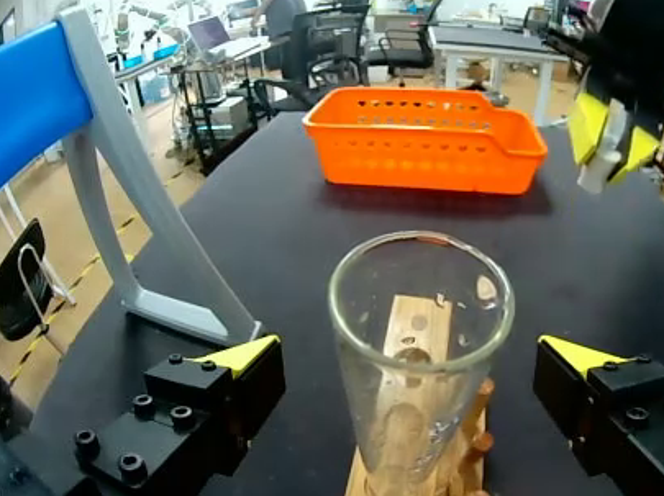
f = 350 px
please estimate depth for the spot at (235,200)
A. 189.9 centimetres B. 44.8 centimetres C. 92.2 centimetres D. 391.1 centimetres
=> B. 44.8 centimetres
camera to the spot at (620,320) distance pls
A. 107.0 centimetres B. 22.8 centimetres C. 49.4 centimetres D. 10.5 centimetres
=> B. 22.8 centimetres
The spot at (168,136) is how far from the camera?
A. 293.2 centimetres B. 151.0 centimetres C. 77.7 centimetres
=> A. 293.2 centimetres
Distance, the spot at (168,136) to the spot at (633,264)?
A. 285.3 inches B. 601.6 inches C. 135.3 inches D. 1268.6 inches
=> C. 135.3 inches
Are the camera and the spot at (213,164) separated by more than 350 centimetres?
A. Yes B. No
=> B. No
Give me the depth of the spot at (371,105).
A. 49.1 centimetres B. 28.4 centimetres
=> A. 49.1 centimetres
